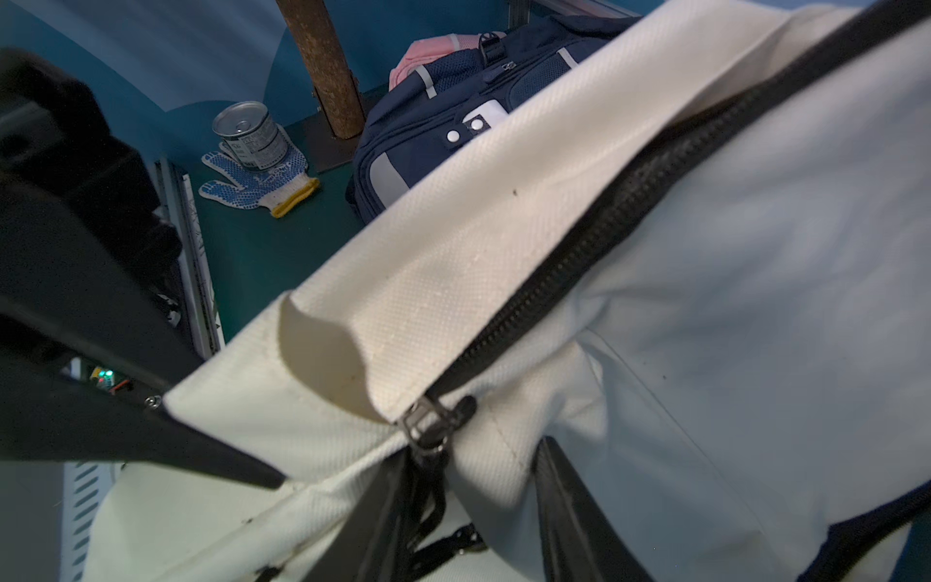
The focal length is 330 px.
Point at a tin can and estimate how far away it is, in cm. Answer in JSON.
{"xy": [244, 124], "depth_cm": 47.4}
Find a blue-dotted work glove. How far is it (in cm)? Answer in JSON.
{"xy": [273, 188], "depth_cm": 49.5}
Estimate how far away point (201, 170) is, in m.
0.546
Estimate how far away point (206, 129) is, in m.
0.557
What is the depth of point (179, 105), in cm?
51.9
